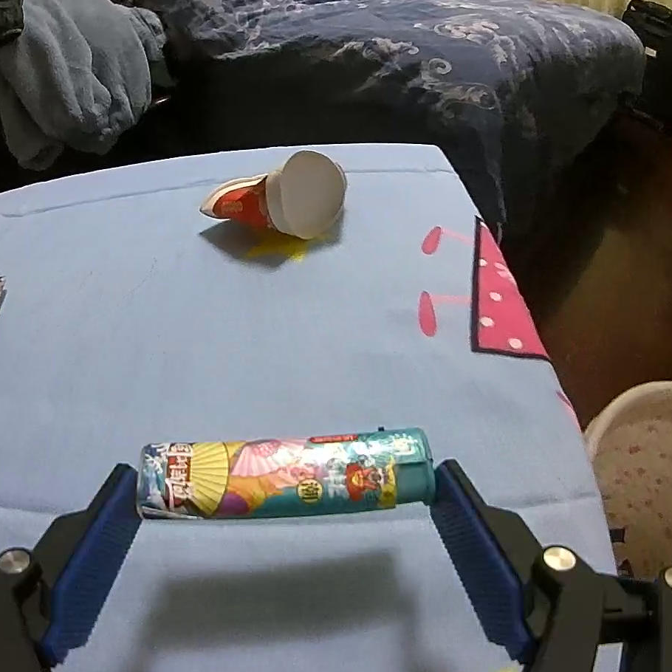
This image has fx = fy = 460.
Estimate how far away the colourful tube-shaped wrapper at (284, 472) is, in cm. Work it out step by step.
True size ≈ 2.0 cm
Edges: (283, 439), (287, 516)
Size in pixels = √((287 − 283)² + (516 − 439)²) = 77 px
Distance = focal length × true size / size in pixels = 460 × 2.0 / 77 = 11.9 cm
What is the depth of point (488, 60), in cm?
45.0
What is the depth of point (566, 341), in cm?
81.7
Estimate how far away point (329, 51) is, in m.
0.54
